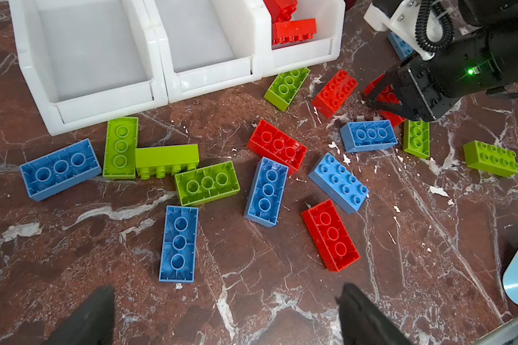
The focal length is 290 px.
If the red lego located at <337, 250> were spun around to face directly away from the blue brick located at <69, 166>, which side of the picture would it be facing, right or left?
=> right
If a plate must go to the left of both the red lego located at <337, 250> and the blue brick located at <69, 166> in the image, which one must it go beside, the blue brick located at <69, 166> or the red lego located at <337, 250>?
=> the blue brick
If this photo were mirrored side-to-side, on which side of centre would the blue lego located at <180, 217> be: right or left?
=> right
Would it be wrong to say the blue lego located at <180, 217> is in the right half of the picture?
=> yes
